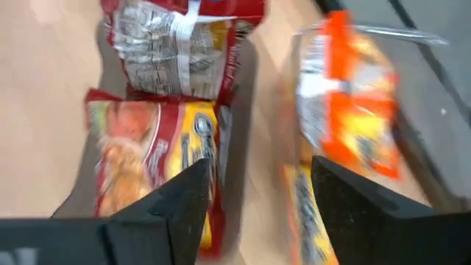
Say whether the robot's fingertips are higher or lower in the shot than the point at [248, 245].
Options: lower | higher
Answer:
higher
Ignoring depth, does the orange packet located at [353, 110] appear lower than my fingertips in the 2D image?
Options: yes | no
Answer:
no
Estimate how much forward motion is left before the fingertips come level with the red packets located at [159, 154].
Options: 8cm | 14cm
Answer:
8cm
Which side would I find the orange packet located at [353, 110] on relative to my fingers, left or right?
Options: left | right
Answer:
right
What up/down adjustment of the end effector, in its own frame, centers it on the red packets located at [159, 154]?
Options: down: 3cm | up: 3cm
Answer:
down: 3cm
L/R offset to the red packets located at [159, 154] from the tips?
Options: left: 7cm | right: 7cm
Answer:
left: 7cm
